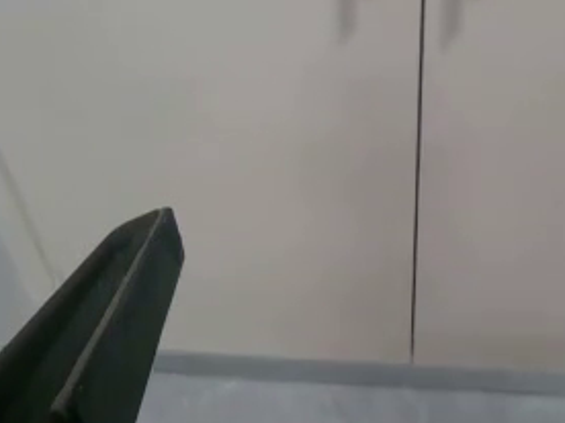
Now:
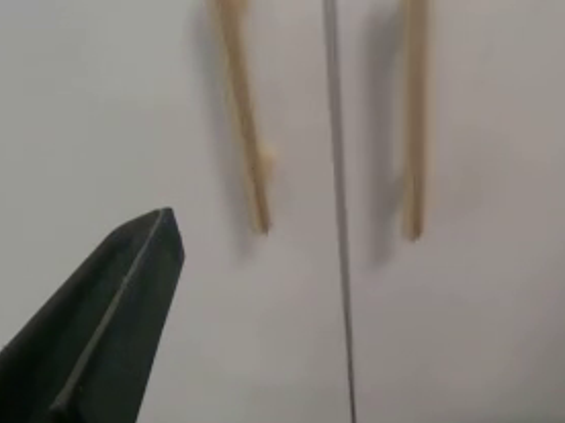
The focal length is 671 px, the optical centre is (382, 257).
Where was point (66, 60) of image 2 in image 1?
out of view
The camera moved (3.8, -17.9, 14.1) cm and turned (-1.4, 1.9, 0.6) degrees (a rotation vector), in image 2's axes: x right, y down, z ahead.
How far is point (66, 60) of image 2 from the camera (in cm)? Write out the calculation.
Same point in image 1: out of view, so can't triangulate
Estimated depth ≈ 30.8 cm
